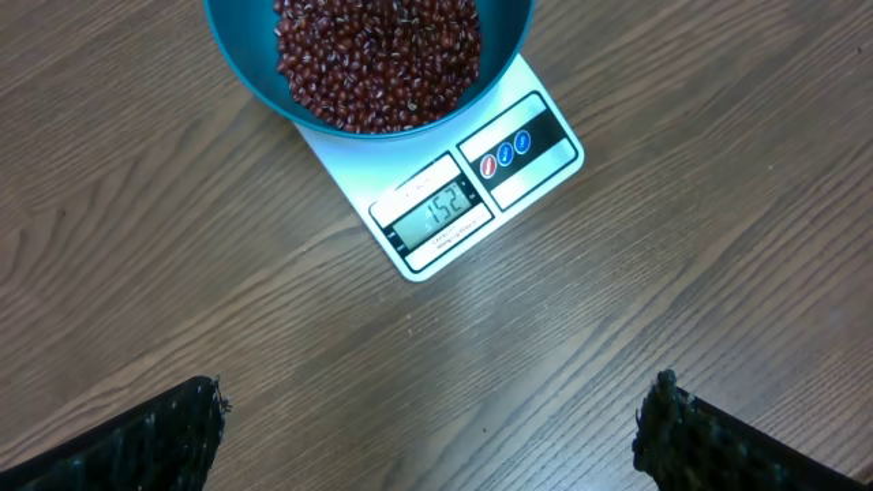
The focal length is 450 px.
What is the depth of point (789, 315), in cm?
32.2
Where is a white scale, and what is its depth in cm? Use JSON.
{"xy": [438, 184], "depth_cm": 30.1}
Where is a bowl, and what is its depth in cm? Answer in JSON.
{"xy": [243, 19], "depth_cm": 24.6}
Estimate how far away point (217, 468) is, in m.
0.31
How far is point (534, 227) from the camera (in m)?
0.32
